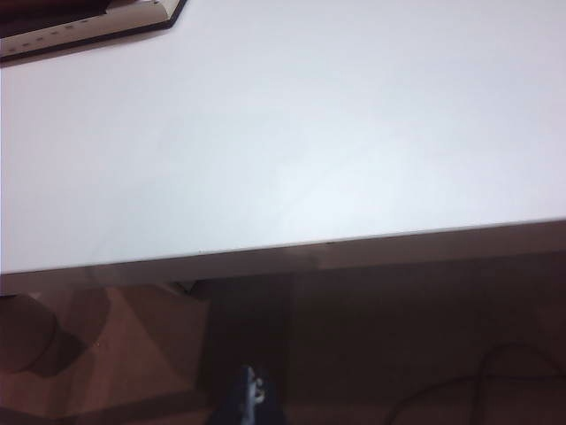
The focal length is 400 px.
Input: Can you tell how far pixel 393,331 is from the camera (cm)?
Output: 86.9 cm
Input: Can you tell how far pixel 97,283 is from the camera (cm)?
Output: 21.1 cm
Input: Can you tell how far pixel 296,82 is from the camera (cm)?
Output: 24.3 cm
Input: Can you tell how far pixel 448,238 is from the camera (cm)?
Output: 16.3 cm
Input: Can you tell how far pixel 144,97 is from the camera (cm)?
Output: 28.0 cm
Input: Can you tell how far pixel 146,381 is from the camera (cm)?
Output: 95.3 cm
